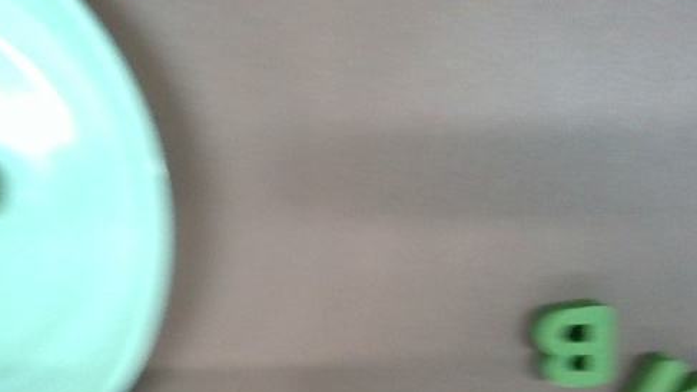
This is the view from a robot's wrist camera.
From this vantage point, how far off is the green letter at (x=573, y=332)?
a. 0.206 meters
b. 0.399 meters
a.
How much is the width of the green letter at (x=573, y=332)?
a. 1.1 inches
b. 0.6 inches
a.
